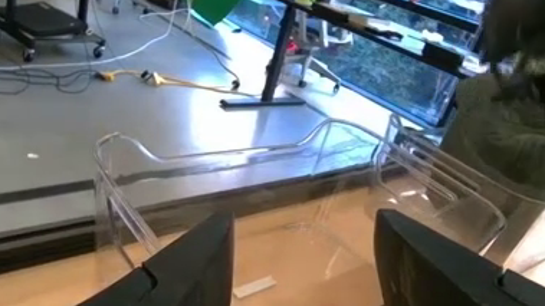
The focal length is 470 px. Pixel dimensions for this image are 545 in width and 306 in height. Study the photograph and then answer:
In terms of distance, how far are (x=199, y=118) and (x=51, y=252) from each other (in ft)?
8.041

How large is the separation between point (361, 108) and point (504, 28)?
10.606 feet

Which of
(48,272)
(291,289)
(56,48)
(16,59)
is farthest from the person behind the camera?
(56,48)

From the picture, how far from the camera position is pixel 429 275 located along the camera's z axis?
3.07 inches

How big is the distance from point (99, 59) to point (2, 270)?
10.230 ft

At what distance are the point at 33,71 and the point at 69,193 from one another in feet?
4.250

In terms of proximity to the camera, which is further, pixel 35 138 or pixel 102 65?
pixel 102 65

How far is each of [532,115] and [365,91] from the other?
3.355m

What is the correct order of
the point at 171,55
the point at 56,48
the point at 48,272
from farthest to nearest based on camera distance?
the point at 171,55 > the point at 56,48 > the point at 48,272

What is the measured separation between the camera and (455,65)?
77.47 inches

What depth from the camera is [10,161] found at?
6.056 feet

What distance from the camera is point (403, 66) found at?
350.3 centimetres

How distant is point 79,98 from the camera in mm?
2535

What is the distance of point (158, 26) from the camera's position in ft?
13.980

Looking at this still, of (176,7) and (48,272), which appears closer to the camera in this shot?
(48,272)

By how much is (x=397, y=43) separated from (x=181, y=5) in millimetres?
3193

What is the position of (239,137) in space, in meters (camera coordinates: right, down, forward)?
(-0.194, -0.091, 2.678)

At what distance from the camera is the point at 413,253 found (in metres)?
0.083

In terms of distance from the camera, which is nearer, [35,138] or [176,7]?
[35,138]

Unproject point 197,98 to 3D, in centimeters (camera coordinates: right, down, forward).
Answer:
(-48.9, -35.4, 300.7)

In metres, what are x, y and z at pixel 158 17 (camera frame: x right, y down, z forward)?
(-1.118, -1.324, 4.513)

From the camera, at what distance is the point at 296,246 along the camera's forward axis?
0.421m

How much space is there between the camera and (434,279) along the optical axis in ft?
0.249
